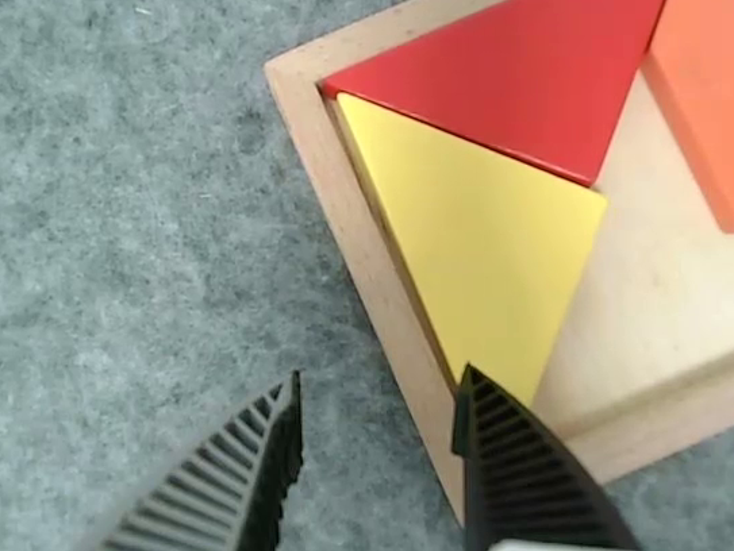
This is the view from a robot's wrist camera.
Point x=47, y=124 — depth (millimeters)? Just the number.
149
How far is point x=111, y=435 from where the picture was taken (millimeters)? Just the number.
140
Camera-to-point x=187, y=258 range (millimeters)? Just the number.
143
